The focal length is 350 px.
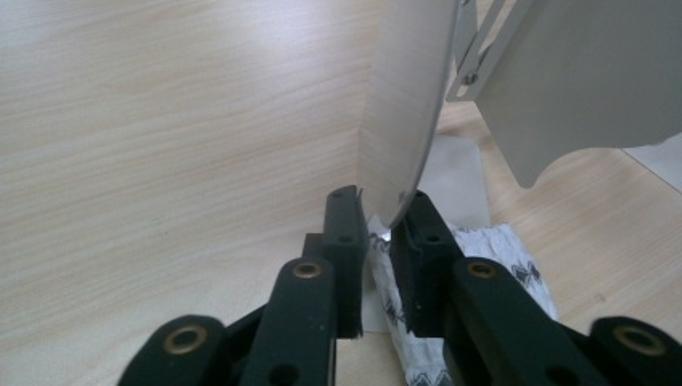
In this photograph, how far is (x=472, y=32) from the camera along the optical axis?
0.193 meters

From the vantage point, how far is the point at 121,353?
0.164 metres

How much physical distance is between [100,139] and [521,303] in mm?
252

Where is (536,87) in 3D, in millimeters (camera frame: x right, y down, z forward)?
(103, -56, 183)

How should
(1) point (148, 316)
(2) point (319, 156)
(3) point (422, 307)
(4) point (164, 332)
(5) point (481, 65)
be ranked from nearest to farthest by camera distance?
1. (4) point (164, 332)
2. (3) point (422, 307)
3. (1) point (148, 316)
4. (5) point (481, 65)
5. (2) point (319, 156)

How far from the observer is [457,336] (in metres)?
0.072

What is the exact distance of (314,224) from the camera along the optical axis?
0.684 ft

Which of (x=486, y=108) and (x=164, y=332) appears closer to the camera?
(x=164, y=332)

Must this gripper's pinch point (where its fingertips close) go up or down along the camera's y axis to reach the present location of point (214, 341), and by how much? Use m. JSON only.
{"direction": "down", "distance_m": 0.017}

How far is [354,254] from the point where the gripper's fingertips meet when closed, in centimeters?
3.6

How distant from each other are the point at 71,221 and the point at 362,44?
0.804ft

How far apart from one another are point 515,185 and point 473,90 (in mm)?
71

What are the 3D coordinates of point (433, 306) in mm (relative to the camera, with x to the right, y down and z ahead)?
(21, 26, 80)

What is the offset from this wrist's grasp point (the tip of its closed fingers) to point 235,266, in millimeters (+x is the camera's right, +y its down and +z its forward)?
(-67, 33, 77)

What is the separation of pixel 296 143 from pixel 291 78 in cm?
6.4

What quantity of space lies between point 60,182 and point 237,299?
0.129 meters

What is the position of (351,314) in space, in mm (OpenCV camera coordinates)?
(2, 28, 80)

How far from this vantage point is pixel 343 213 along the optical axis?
94mm

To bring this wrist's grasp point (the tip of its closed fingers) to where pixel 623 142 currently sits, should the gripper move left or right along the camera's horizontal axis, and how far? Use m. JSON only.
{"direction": "right", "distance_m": 0.109}

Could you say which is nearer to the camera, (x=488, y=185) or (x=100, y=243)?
(x=100, y=243)

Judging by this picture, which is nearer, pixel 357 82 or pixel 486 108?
pixel 486 108

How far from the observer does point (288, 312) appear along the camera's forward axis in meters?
0.062

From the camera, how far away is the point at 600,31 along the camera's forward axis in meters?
0.135

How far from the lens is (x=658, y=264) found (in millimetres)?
220

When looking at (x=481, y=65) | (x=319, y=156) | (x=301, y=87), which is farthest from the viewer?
(x=301, y=87)

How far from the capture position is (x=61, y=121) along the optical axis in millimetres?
226

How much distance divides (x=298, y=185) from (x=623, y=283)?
0.208 meters
